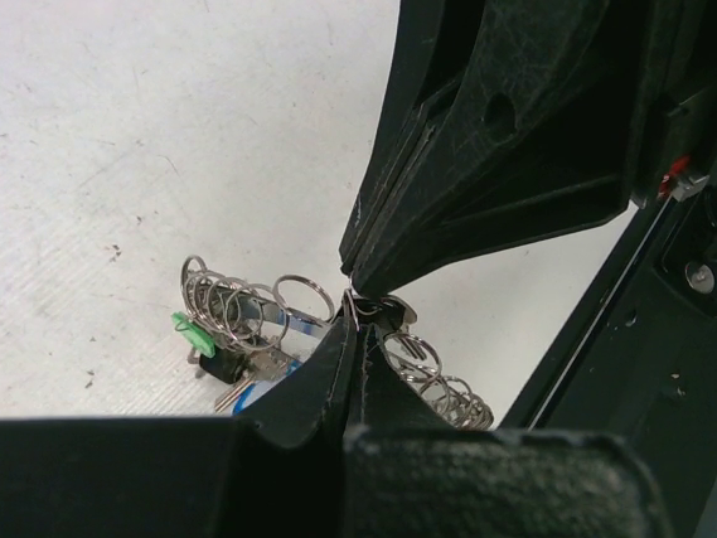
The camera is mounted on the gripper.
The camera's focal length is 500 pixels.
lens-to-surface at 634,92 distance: 4 in.
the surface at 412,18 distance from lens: 4 in.
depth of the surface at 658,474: 14 in.
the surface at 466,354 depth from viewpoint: 14 in.
